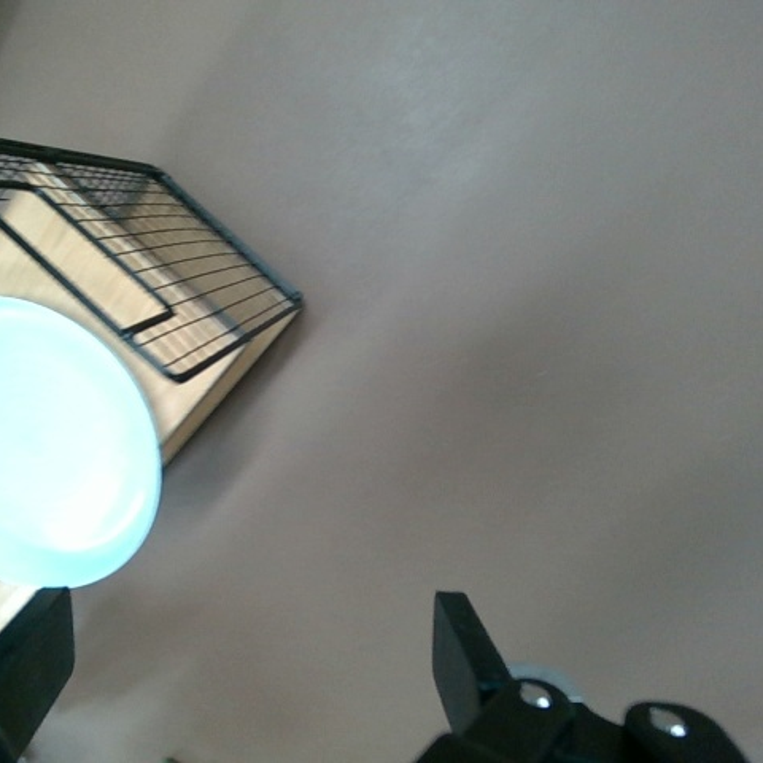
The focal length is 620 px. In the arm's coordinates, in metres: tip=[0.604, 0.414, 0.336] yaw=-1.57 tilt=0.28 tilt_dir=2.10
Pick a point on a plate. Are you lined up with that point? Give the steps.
Plate: pixel (18, 436)
Going straight down, the gripper lands at: (384, 352)
Error right in the picture ~ -0.208 m
Error up in the picture ~ -0.026 m
Picture right, in the arm's axes = (cos(yaw), sin(yaw)) = (cos(-1.57), sin(-1.57)) = (0.001, -1.000)
Picture up, in the arm's axes = (-sin(yaw), cos(yaw)) = (1.000, 0.001)
Move = error right * picture right + error up * picture up = -0.208 * (0.001, -1.000) + (-0.026) * (1.000, 0.001) = (-0.026, 0.208) m
New position = tip + move = (0.604, 0.414) + (-0.026, 0.208) = (0.578, 0.622) m
Distance to move = sqrt((-0.026)**2 + 0.208**2) = 0.210 m
Lined up (within 0.02 m)? 0.210 >= 0.02, so no
